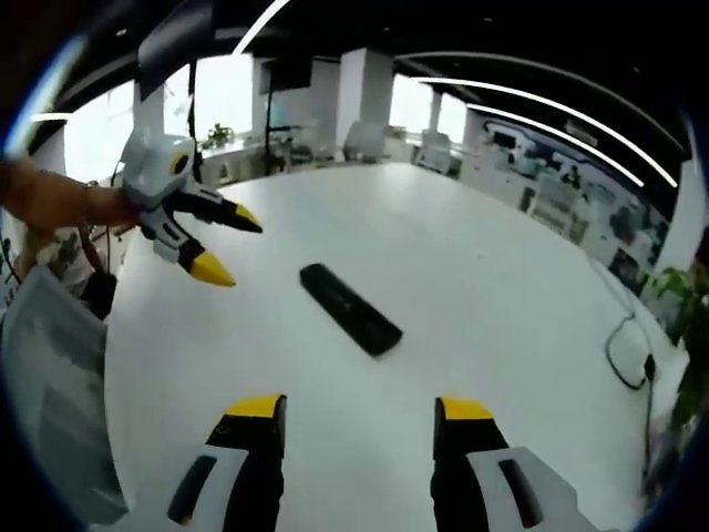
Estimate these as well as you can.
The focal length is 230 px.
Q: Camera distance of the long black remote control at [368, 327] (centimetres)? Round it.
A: 23 centimetres
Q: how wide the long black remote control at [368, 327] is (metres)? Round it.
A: 0.04 metres
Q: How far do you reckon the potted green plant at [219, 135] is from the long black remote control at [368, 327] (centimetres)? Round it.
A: 310 centimetres
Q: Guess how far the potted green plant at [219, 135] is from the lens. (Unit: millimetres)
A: 2069 millimetres
